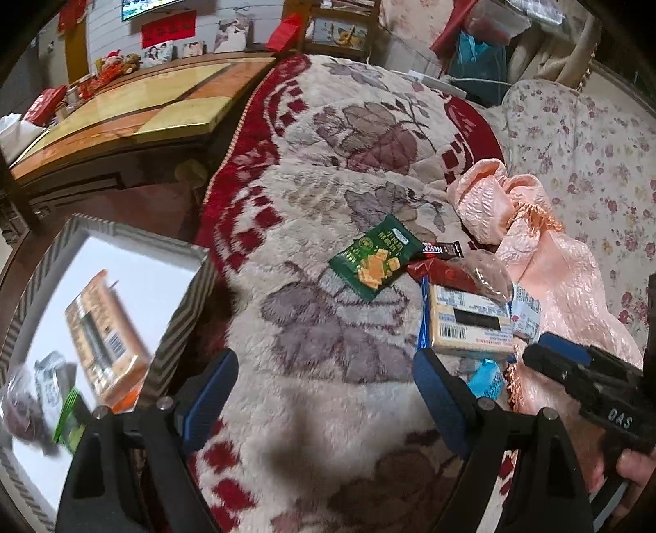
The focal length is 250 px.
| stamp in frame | No |
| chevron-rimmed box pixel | (181, 312) |
